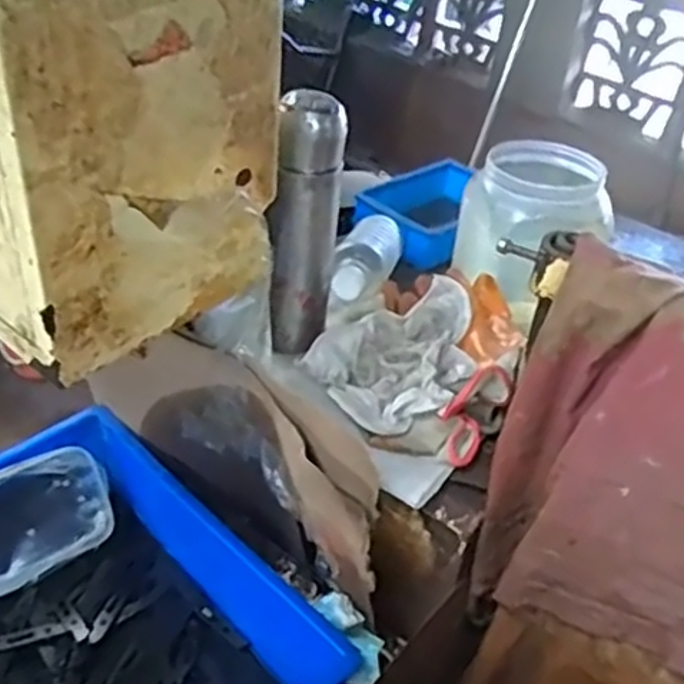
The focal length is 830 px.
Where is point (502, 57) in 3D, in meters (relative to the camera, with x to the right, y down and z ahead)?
(0.481, -0.850, 2.468)

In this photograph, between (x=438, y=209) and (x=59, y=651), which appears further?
(x=438, y=209)

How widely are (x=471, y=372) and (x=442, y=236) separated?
0.30 metres

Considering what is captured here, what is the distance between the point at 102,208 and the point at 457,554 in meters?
0.39

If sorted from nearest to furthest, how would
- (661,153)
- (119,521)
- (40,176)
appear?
(40,176) → (119,521) → (661,153)

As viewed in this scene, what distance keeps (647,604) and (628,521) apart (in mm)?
52

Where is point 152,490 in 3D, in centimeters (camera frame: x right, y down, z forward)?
(-19.9, 15.5, 87.8)

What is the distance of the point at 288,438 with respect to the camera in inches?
25.91

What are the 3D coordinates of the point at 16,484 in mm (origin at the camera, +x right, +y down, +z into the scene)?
(-325, 142, 834)

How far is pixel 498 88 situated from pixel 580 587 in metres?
2.18

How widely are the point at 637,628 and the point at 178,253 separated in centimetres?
39.3

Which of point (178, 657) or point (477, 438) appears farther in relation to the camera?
point (178, 657)

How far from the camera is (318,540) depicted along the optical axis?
0.68 meters

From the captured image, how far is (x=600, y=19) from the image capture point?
2.41m

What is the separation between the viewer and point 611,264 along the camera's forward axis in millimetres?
581

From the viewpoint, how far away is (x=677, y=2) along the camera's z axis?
231.5 cm

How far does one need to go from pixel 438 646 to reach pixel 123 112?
1.637ft

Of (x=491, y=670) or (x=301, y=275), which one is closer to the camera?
(x=491, y=670)

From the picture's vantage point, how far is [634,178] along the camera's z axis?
252.4 cm

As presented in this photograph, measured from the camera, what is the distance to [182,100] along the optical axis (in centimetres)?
51.5

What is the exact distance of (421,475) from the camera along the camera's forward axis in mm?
667

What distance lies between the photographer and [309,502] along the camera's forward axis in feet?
2.18

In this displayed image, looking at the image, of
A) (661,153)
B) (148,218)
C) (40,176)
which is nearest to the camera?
(40,176)
